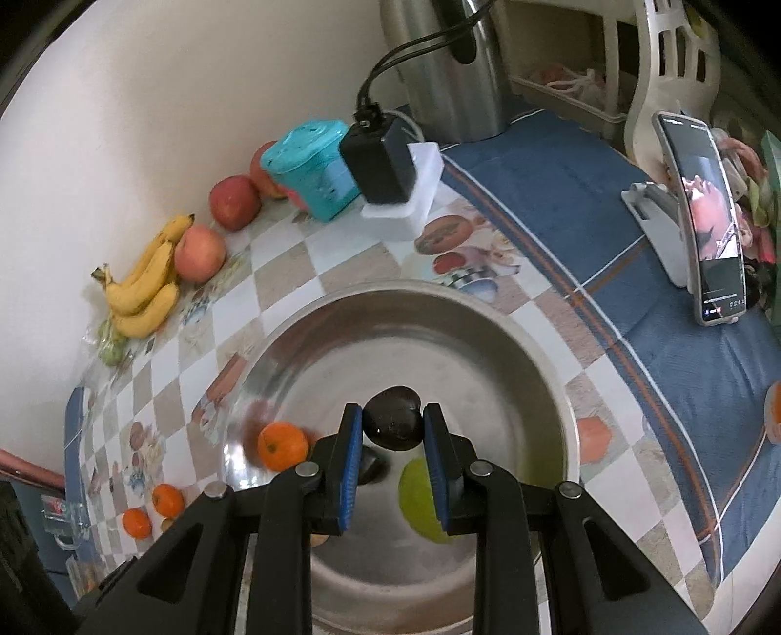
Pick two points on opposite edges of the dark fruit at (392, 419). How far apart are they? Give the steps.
Real span ≈ 2.7 cm
Edge pixels: (391, 387), (393, 451)
Span in the image = √((393 - 391)² + (451 - 387)²) = 64 px
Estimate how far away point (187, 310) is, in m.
0.32
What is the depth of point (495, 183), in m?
0.24
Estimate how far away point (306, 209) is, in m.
0.28
